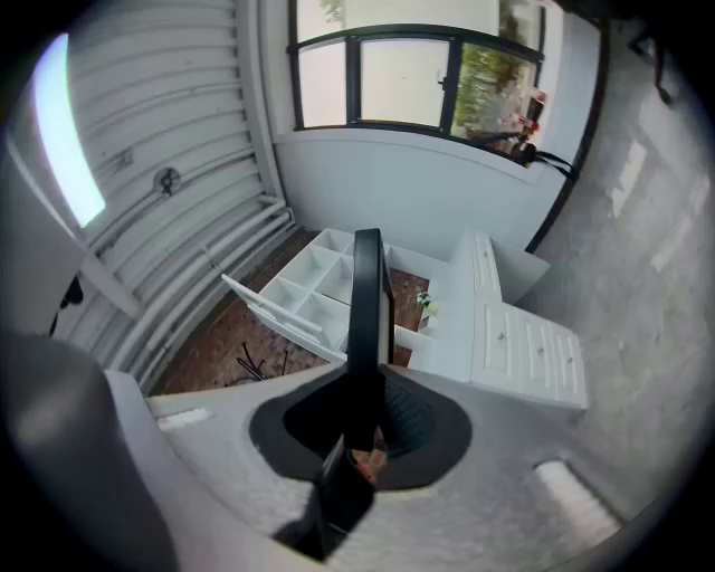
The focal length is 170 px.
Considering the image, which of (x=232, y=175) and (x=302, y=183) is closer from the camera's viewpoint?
(x=232, y=175)

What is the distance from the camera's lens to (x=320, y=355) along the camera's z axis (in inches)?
44.51

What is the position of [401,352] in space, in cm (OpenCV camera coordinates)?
(28.3, 48.3, 110.2)

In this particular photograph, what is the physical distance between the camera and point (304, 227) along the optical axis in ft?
7.135

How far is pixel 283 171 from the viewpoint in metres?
1.831

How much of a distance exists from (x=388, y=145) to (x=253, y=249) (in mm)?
1670

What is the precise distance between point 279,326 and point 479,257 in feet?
4.636

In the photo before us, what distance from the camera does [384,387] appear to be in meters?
0.087

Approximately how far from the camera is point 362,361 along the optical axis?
89 millimetres

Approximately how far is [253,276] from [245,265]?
0.534 ft

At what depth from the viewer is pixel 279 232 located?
1844 mm

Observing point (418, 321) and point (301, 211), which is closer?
point (418, 321)

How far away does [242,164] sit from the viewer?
137.1cm

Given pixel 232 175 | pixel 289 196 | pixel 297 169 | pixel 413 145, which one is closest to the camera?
pixel 413 145

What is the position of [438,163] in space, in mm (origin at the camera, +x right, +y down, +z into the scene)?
(620, -950, 1113)

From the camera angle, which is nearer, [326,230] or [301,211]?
[326,230]

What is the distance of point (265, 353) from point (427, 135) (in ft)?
6.780

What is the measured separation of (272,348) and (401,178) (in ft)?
5.831

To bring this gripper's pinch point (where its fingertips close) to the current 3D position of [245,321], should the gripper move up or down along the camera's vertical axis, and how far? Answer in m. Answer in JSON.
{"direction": "down", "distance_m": 0.276}

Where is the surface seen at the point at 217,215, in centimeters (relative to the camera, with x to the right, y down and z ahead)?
(-144.7, -68.4, 133.5)

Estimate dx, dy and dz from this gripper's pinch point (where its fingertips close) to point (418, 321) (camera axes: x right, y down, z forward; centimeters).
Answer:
(48.6, 26.7, 123.6)

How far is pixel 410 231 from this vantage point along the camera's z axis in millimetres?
1668

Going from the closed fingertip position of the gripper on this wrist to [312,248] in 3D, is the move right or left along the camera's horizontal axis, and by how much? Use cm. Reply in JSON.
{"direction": "left", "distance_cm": 41.5}

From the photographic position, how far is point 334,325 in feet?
3.968

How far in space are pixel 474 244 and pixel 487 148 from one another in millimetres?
800

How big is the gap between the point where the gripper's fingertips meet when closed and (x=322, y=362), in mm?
1154

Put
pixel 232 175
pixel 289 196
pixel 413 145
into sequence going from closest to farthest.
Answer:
pixel 413 145, pixel 232 175, pixel 289 196
